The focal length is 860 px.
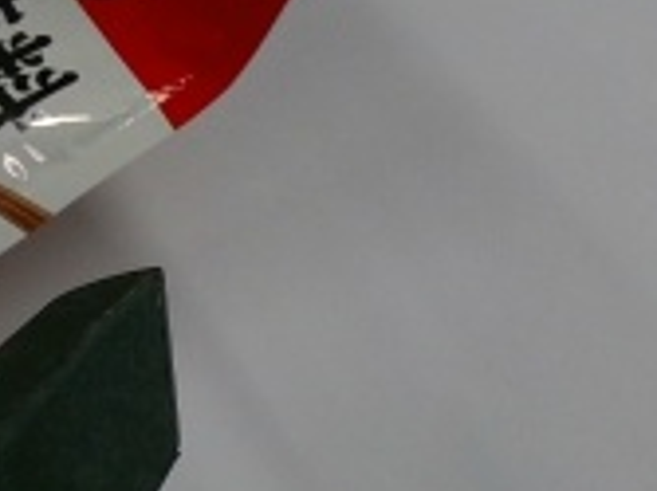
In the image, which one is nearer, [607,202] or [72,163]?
[72,163]

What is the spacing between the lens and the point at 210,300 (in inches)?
10.41

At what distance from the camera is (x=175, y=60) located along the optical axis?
209mm

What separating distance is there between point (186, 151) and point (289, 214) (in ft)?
0.130

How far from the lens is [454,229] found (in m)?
0.299

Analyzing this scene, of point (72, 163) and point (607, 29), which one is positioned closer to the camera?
point (72, 163)

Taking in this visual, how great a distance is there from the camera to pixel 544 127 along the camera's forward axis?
13.19 inches

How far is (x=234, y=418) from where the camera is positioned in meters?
0.247

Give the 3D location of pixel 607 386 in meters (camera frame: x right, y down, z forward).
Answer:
(0.094, 0.048, 0.279)

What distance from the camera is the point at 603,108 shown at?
1.147 feet

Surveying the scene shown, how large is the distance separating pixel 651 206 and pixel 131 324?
0.923ft

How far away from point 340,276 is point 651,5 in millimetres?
226

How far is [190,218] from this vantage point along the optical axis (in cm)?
27.8

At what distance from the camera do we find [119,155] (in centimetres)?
20.6

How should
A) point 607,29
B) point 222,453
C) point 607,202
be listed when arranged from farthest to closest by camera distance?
point 607,29
point 607,202
point 222,453

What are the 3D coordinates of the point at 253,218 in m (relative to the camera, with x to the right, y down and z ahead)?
(-0.023, -0.009, 0.283)

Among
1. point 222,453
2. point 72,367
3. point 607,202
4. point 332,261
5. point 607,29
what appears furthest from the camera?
point 607,29

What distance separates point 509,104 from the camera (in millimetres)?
338

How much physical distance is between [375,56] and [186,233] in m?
0.111

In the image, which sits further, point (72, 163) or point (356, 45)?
point (356, 45)

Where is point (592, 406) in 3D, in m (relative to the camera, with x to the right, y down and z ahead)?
(0.087, 0.053, 0.274)

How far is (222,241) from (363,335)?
0.176 ft

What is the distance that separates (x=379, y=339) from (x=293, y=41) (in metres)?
0.125
